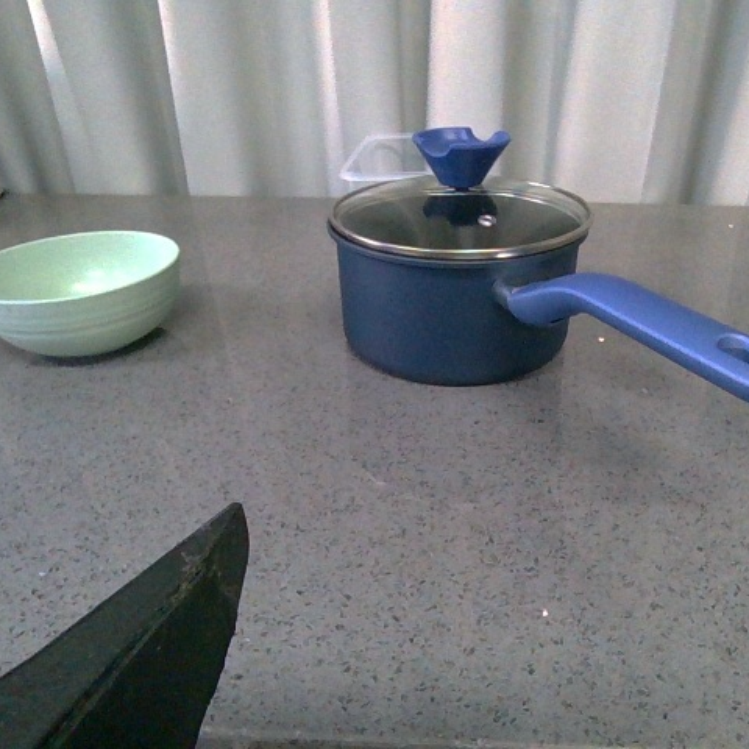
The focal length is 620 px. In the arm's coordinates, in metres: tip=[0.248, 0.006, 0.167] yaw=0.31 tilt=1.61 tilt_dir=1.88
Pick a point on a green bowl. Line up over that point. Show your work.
Green bowl: at (64, 308)
Where the gripper would land: below the picture
Gap right in the picture ≈ -0.236 m
Gap up in the picture ≈ 0.271 m
Picture right, in the arm's axes = (cos(yaw), sin(yaw)) = (cos(0.31), sin(0.31)) = (0.952, 0.305)
Picture up, in the arm's axes = (-sin(yaw), cos(yaw)) = (-0.305, 0.952)
Move = gap right × picture right + gap up × picture up = -0.236 × (0.952, 0.305) + 0.271 × (-0.305, 0.952) = (-0.307, 0.186) m
Target = tip + move = (0.248, 0.006) + (-0.307, 0.186) = (-0.059, 0.192) m
Distance to move = √((-0.307)² + 0.186²) = 0.359 m
Lined up before the move (within 0.02 m)? 0.359 ≥ 0.02, so no
